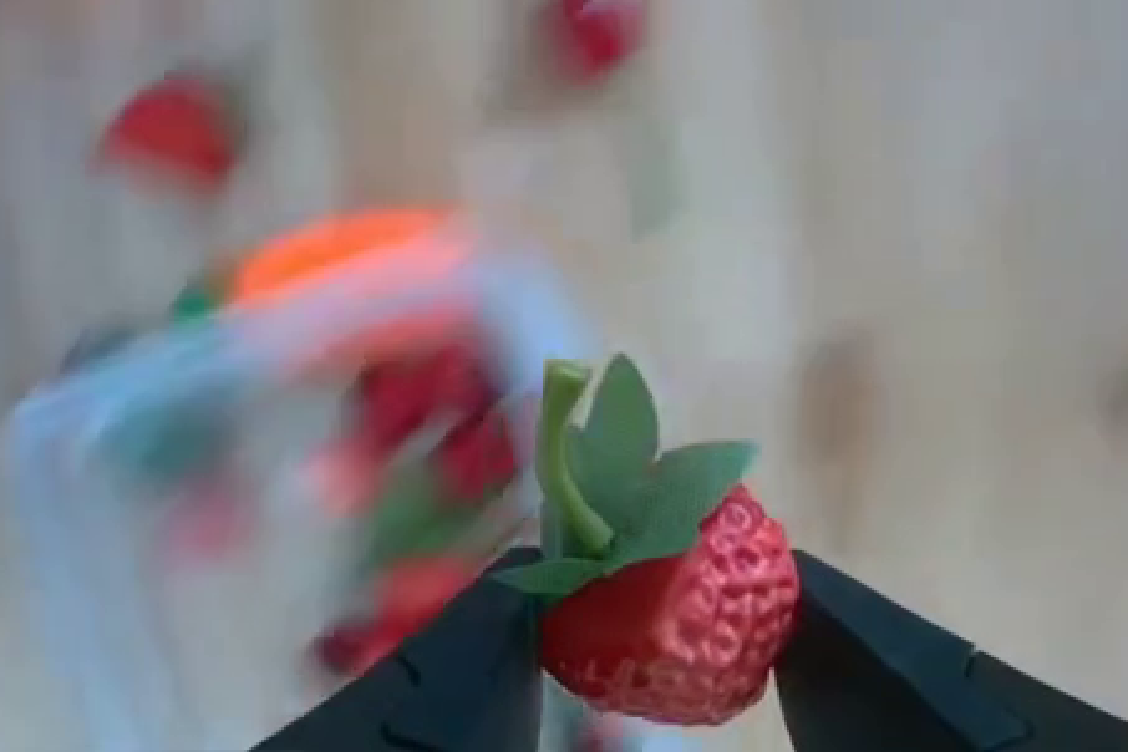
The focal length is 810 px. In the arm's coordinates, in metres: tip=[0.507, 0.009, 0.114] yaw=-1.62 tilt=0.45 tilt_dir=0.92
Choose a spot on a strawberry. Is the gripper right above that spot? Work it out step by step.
Strawberry: pixel (663, 611)
Going straight down, the gripper lands at: (678, 588)
Gap right in the image ≈ 0.006 m
Gap up in the image ≈ 0.004 m
Image right, in the arm's axes = (cos(yaw), sin(yaw)) = (cos(-1.62), sin(-1.62)) = (-0.049, -0.999)
Image up, in the arm's axes = (-sin(yaw), cos(yaw)) = (0.999, -0.049)
Move = gap right × image right + gap up × image up = 0.006 × (-0.049, -0.999) + 0.004 × (0.999, -0.049) = (0.004, -0.006) m
New position = tip + move = (0.507, 0.009) + (0.004, -0.006) = (0.511, 0.003) m
Distance to move = √(0.004² + (-0.006)²) = 0.007 m
Lined up (within 0.02 m)? 0.007 < 0.02, so yes
